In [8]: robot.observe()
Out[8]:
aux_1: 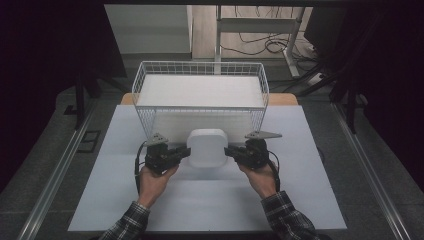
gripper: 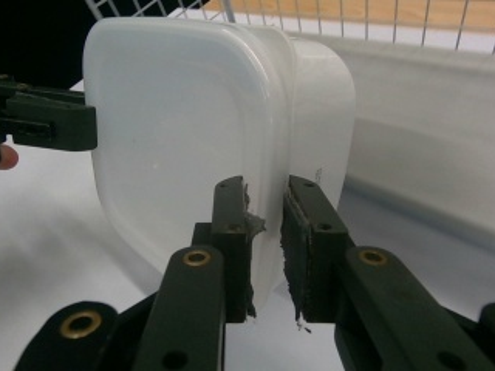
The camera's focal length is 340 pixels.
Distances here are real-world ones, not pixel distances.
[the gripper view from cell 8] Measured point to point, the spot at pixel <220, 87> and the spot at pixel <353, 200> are 149 mm apart.
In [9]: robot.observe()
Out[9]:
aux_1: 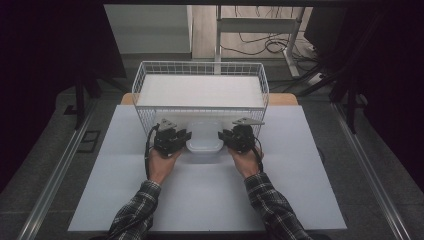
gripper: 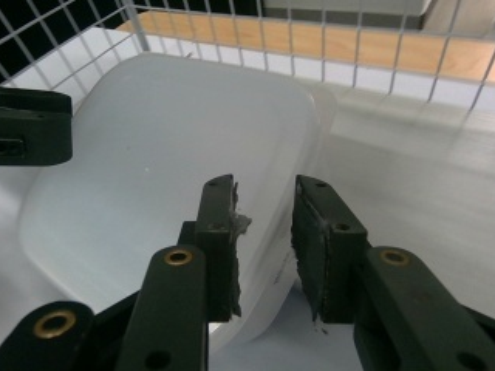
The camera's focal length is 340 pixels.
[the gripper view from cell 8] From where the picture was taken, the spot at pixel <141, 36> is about 144 mm away.
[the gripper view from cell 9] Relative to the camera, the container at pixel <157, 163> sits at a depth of 145 mm.
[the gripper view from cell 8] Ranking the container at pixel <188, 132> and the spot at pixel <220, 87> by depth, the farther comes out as the container at pixel <188, 132>.
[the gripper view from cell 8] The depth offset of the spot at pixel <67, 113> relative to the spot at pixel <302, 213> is 80 mm.
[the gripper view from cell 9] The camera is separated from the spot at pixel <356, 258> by 74 mm.
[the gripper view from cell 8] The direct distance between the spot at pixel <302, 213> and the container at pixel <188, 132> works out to 77 mm.
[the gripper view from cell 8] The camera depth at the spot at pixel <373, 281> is 63 mm.
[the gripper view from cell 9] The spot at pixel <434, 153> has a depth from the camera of 198 mm.
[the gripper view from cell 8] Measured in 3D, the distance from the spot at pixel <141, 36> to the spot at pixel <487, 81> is 241 mm.
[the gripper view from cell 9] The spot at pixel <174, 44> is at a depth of 366 mm.
